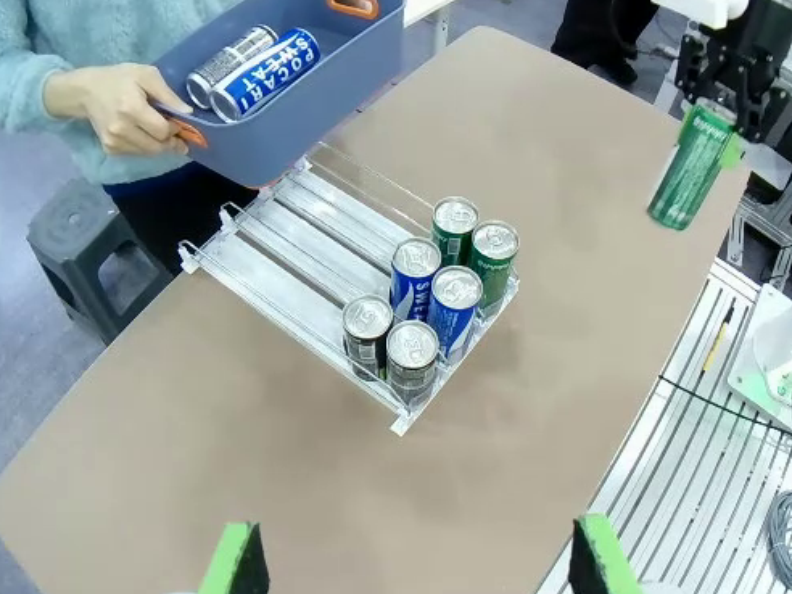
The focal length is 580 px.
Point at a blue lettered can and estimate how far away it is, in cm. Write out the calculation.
Pixel: (457, 284)
Endpoints: (430, 309), (474, 320)
Size in pixels = √((474 − 430)² + (320 − 309)²) = 45 px
True size ≈ 4.7 cm
Distance from the camera = focal length × true size ÷ size in pixels = 580 × 4.7 ÷ 45 = 60.6 cm
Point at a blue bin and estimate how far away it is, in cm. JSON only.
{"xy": [279, 144], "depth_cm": 56.6}
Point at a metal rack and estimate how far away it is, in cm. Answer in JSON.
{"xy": [311, 247], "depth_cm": 76.0}
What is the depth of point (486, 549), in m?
0.609
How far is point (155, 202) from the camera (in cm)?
85.8
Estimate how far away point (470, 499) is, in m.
0.633
